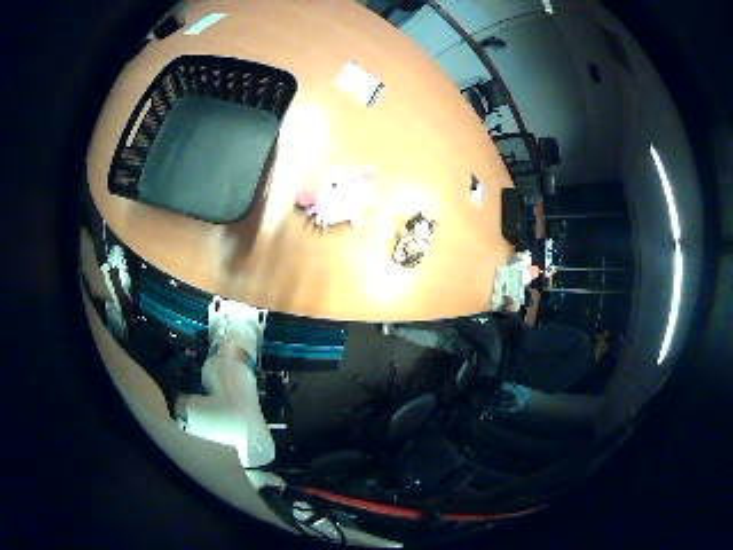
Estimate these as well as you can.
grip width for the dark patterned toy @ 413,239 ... 82 millimeters
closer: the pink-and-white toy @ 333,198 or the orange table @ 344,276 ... the pink-and-white toy
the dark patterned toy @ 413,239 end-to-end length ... 163 millimeters
